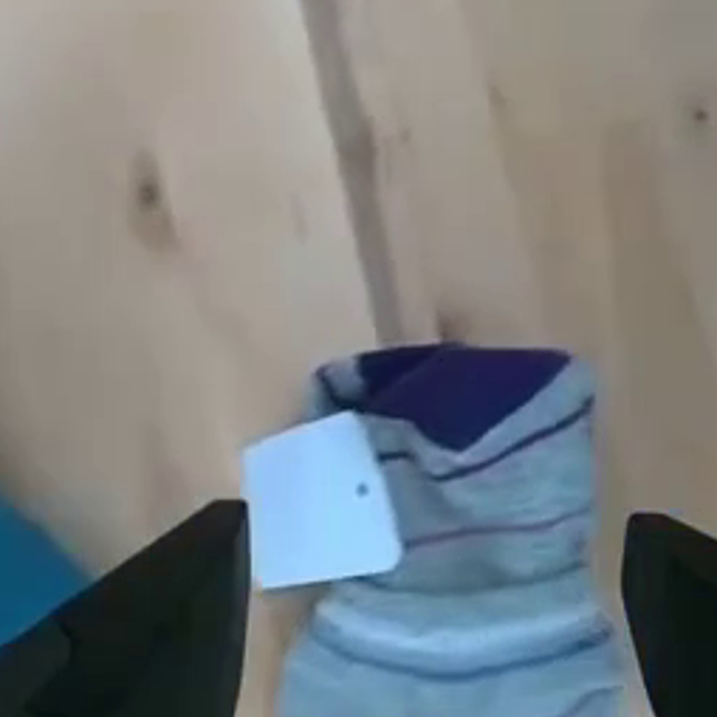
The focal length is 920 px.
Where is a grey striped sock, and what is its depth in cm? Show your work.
Location: (453, 613)
Edge pixels: (309, 618), (608, 618)
Span in pixels = 608 - 309 = 299 px
Physical span ~ 6.7 cm
Distance from the camera = focal length * physical span / span in pixels = 920 * 6.7 / 299 = 20.6 cm
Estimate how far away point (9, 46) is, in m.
0.246
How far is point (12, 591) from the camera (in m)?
0.200
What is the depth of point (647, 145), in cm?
25.7
